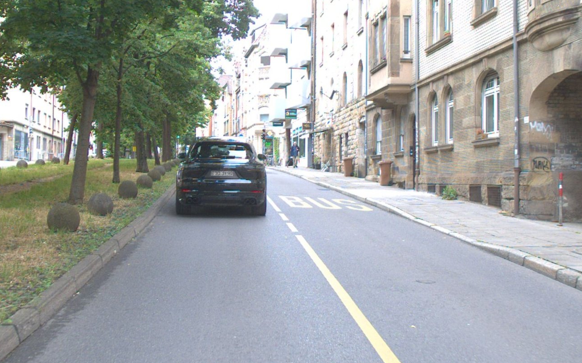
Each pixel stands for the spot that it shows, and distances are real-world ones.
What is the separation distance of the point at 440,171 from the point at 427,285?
15.0 metres

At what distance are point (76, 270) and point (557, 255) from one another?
21.5ft

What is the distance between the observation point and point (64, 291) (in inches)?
276

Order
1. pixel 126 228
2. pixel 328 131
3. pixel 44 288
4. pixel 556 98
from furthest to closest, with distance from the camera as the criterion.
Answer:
pixel 328 131
pixel 556 98
pixel 126 228
pixel 44 288

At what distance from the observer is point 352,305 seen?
7201 mm

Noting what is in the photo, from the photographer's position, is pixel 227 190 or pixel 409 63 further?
pixel 409 63

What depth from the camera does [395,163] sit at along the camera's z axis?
28.6 m

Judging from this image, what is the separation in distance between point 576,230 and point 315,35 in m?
38.3

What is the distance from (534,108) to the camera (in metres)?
16.4

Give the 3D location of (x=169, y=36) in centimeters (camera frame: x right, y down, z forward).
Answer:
(-403, -456, 2381)

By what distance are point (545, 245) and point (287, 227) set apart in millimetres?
4683

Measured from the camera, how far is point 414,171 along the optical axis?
2655 cm

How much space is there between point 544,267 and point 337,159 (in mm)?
32119

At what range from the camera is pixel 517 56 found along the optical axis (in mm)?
16988

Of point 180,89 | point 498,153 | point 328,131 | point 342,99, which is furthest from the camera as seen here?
point 328,131

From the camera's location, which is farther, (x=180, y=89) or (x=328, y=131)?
(x=328, y=131)

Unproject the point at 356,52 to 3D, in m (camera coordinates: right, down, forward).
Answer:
(3.37, -6.29, 37.11)

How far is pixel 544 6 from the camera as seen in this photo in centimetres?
1510

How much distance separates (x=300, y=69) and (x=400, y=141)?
27.2 meters

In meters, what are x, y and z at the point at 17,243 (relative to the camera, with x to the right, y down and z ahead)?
(-3.65, 0.79, 9.68)

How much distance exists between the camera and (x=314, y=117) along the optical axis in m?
50.5

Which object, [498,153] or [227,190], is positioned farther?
[498,153]

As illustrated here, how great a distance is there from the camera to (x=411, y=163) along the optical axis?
26.6 m
